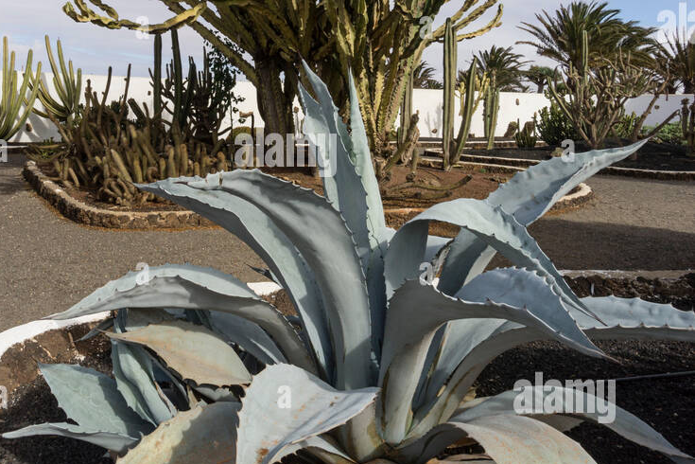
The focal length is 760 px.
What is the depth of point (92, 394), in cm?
234.6
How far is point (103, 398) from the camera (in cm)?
234.7
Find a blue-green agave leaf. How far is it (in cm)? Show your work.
Location: (348, 179)
Endpoints: (306, 63), (380, 334)
Size in the image = sqrt((380 - 306)^2 + (334 - 63)^2) = 281 px
Actual size: about 80.1 cm
Distance from the camera = focal length * actual size / size in the image = 760 * 80.1 / 281 = 216.6 cm
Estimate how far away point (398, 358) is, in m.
2.002
